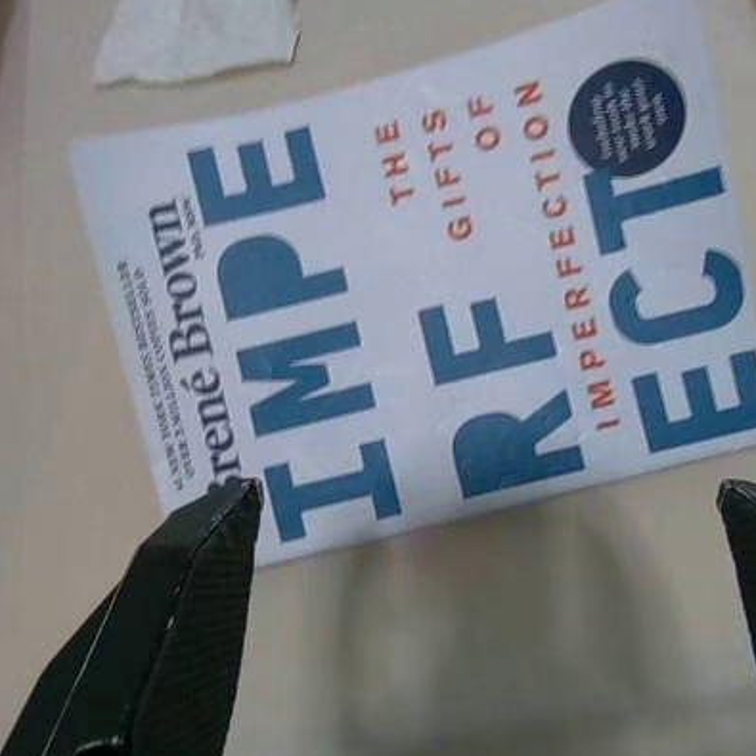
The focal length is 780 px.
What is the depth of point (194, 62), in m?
0.33
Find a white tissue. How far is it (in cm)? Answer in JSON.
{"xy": [198, 16], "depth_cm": 33.2}
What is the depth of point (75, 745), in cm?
6.3
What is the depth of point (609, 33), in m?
0.24
